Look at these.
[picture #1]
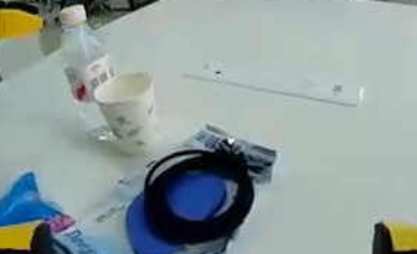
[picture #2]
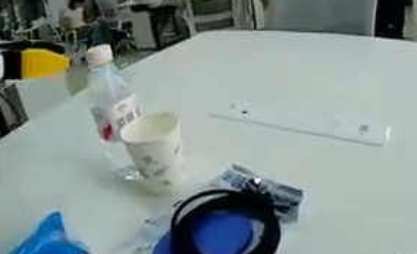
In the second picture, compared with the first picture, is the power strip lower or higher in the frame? Lower.
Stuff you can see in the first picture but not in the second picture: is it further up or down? Down.
